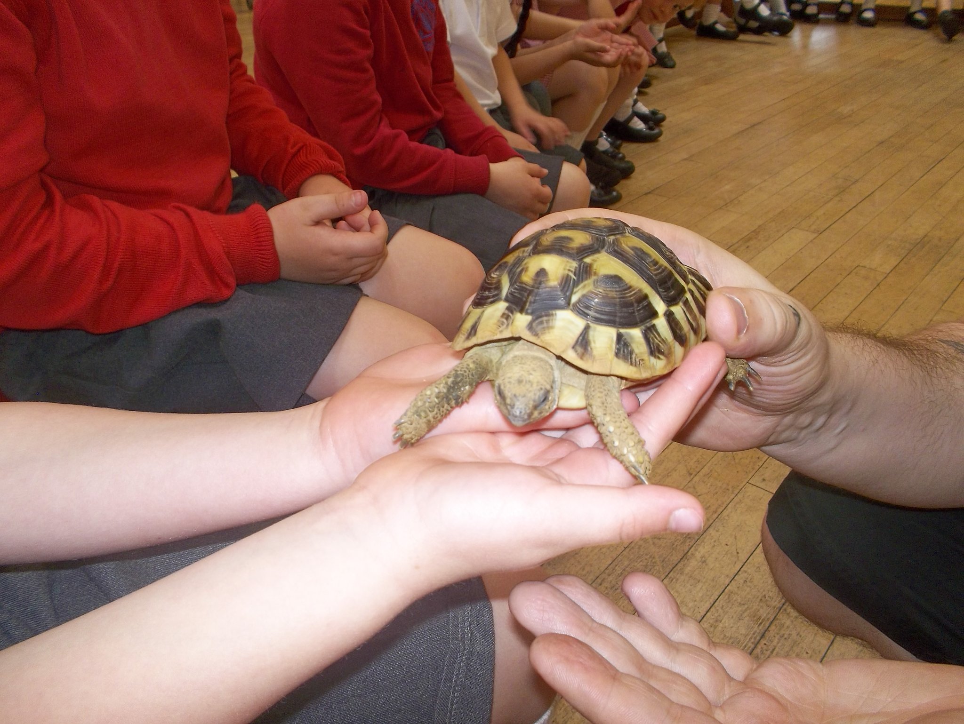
> What's the camera depth reading for the tortoise shell?
16.4 inches
> closest to cam between the black school shoe at (632, 131) and the red sweatshirt cuff at (249, 245)?
the red sweatshirt cuff
